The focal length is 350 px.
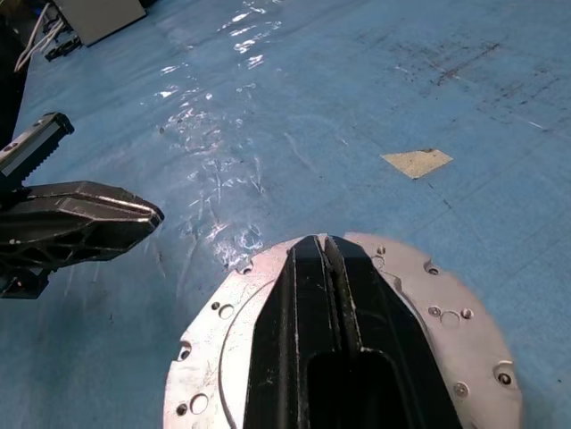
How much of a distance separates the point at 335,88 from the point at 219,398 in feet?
0.759

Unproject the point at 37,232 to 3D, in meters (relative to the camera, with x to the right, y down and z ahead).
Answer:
(-0.089, 0.006, 0.126)

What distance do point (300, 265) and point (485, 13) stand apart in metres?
0.285

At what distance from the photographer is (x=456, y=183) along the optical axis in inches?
6.84

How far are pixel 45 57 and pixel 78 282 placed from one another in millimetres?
613

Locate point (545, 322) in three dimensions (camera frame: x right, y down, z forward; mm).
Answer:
(94, 37, 125)

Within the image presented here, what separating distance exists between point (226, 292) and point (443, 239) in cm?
10.1

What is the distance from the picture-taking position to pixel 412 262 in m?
0.106

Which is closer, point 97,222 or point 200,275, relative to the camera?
point 97,222

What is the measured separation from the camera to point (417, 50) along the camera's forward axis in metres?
0.260

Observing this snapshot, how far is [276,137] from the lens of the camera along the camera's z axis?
24.7 cm

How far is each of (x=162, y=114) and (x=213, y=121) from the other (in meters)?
0.069

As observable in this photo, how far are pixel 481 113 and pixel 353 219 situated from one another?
0.100m

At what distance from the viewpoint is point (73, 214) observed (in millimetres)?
123

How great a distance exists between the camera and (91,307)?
199 millimetres

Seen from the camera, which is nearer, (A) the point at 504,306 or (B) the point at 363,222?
(A) the point at 504,306

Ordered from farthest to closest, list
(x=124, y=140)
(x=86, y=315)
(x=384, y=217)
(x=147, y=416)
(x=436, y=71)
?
(x=124, y=140), (x=436, y=71), (x=86, y=315), (x=384, y=217), (x=147, y=416)

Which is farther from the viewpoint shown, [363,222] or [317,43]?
[317,43]

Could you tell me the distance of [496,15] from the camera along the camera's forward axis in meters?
0.254

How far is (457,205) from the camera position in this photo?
166 mm

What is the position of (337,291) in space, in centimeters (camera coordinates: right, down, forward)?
(1.2, 1.6, 7.5)

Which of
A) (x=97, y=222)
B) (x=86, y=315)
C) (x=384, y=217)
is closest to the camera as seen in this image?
(x=97, y=222)

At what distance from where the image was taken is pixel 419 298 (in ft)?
0.318
